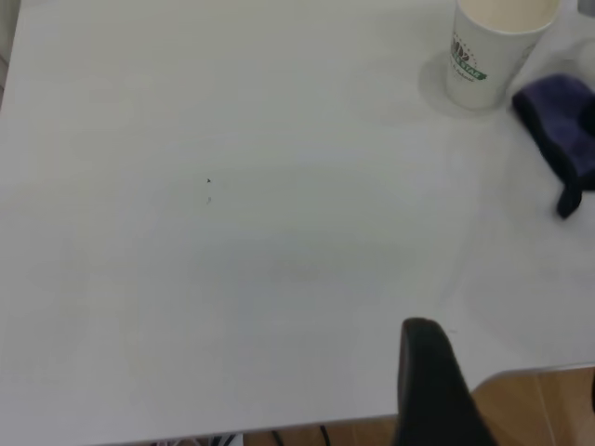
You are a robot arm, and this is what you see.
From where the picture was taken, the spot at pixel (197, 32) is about 640 millimetres away.
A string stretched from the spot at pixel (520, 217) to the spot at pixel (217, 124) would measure 308 millimetres.
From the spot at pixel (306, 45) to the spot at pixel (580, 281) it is 364 millimetres.
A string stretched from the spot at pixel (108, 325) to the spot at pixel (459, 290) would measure 304 millimetres.
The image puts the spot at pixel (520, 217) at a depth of 521 millimetres.
